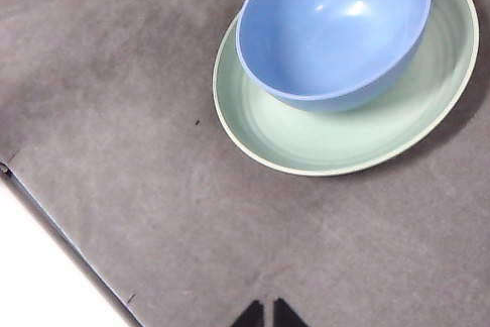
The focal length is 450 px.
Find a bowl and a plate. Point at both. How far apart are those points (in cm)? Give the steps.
Bowl: pixel (329, 34), depth ≈ 36.8 cm
Plate: pixel (296, 141), depth ≈ 35.4 cm
Offset across the image ≈ 9.2 cm
Depth offset = 36.8 − 35.4 = 1.4 cm
Straight-line distance = √(offset across the image² + depth offset²) = √(9.2² + 1.4²) = 9.3 cm
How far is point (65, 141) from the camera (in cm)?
44.7
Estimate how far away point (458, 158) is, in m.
0.307
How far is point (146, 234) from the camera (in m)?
0.377
